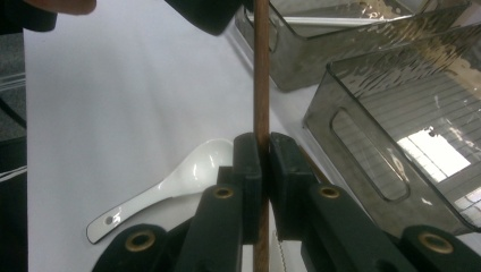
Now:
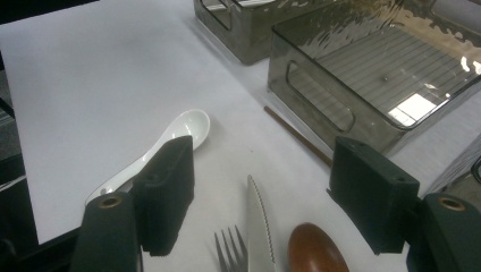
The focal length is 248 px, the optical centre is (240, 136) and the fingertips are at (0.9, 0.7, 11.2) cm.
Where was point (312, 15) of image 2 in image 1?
[370, 56]
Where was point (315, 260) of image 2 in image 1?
out of view
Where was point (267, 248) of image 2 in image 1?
out of view
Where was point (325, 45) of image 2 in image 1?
[372, 86]
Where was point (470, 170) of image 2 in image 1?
out of view
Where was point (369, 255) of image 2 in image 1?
out of view
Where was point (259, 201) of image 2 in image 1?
[282, 264]
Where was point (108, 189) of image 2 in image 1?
[115, 218]
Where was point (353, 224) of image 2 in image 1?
out of view
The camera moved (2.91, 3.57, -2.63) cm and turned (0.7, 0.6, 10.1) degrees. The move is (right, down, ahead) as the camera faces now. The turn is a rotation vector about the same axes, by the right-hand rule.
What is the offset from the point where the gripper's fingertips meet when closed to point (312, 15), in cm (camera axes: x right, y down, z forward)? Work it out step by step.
In image 1: (370, 56)
Lens distortion: small
Without the rotation = (370, 56) rotated by (-0.7, -0.6, -10.1) degrees = (351, 39)
Parallax in x = 351 - 312 = 39 px
Pixels from centre = 351 - 240 = 111 px
Depth = (focal length · move right - pixels from centre · move ahead) / parallax = (248 · 2.91 - 111 · (-2.63)) / 39 = (721.68 - (-291.93)) / 39 = 1013.61 / 39 = 26.0 cm
Right of the camera ≈ 7.6 cm
Down from the camera ≈ -12.8 cm
From the fingertips = (right, down, depth) - fingertips = (7.6, -12.8, 26.0) - (0.9, 0.7, 11.2) = (6.7, -13.5, 14.8) cm
Between the fingers? no
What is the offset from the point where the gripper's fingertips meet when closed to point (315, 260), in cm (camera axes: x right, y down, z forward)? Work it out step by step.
In image 1: out of view, so can't triangulate
Depth by eye ≈ 17.3 cm
Right of the camera = (x - centre x) · depth / focal length = (315 - 240) · 17.3 / 248 = 5.2 cm
Down from the camera = (y - centre y) · depth / focal length = (260 - 136) · 17.3 / 248 = 8.7 cm
From the fingertips = (right, down, depth) - fingertips = (5.2, 8.7, 17.3) - (0.9, 0.7, 11.2) = (4.3, 8.0, 6.1) cm
Between the fingers? no
